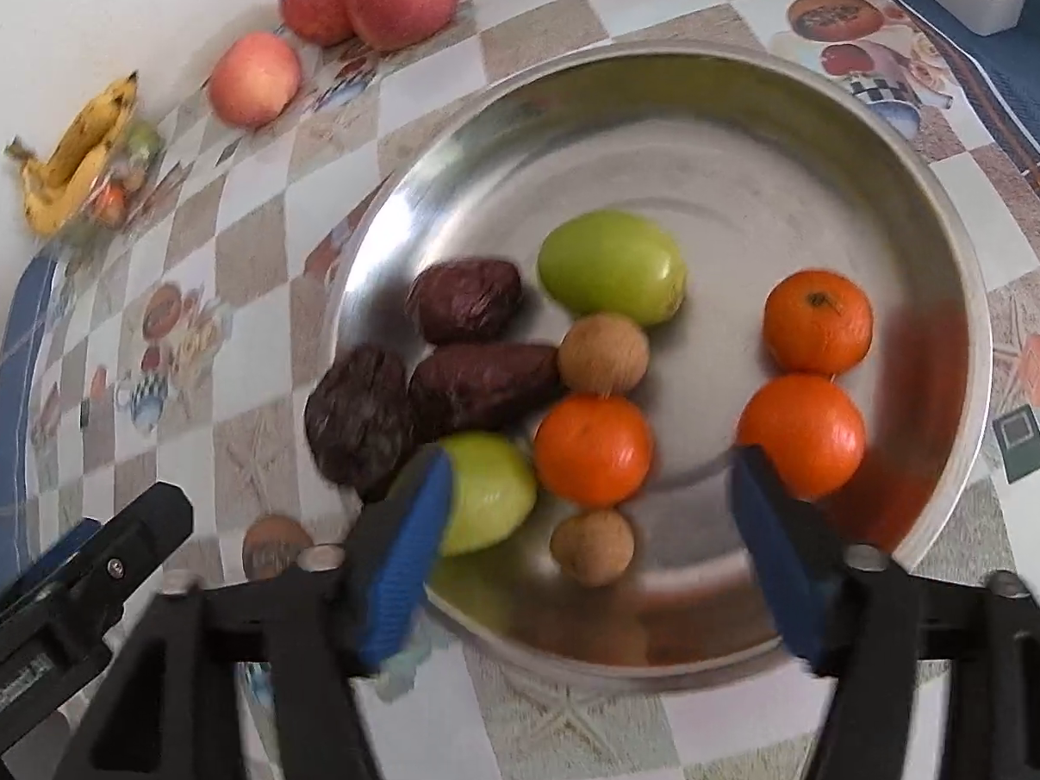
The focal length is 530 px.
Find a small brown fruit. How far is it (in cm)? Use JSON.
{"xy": [601, 358], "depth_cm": 16.1}
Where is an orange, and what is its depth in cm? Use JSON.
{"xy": [592, 447], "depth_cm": 15.4}
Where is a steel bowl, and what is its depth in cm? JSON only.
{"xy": [764, 167], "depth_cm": 20.3}
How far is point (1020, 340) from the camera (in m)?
0.15
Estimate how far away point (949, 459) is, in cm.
12.6
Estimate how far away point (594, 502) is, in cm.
15.7
